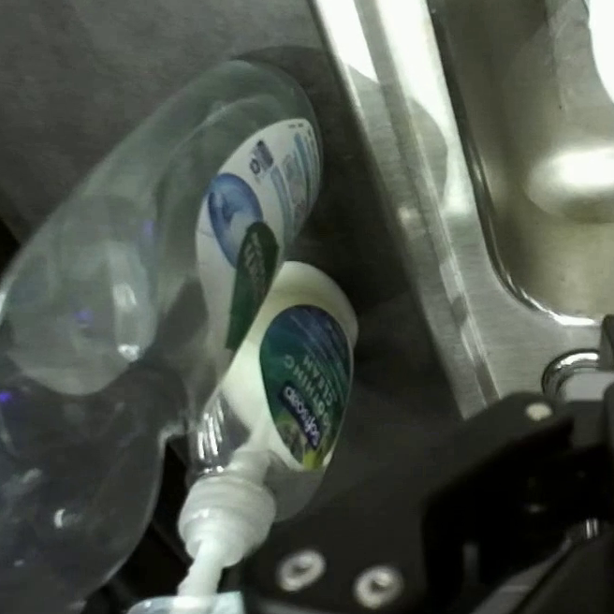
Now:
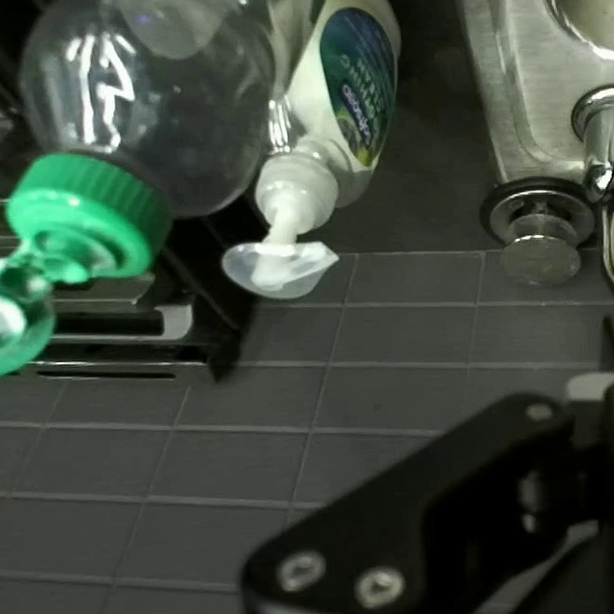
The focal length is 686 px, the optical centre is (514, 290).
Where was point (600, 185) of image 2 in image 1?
hidden
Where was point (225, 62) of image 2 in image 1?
[99, 425]
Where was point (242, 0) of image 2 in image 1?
[131, 357]
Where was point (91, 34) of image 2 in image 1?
out of view
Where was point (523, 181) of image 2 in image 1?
hidden
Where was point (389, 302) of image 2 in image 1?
hidden
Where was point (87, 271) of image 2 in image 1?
out of view
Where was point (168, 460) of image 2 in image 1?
out of view
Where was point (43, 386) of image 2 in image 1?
out of view
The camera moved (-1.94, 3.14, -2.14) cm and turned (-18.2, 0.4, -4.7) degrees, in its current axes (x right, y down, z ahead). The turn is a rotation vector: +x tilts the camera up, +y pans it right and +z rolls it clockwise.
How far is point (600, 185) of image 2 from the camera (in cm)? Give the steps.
Same point in image 1: hidden, so can't triangulate
Estimated depth ≈ 35.4 cm
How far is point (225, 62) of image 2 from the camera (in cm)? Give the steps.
Same point in image 1: (99, 425)
Lens distortion: small
With the camera's turn undone = (99, 425) rotated by (18.2, -0.4, 4.7) degrees = (93, 171)
Disparity in x = 93 − 225 = -132 px
Pixels from centre = 93 − 514 = -421 px
Depth = (focal length × move right − pixels from centre × move ahead) ÷ disparity = (686 × (-1.94) − (-421) × (-2.14)) ÷ (-132) = (-1330.84 − 900.94) ÷ (-132) = -2231.78 ÷ (-132) = 16.9 cm
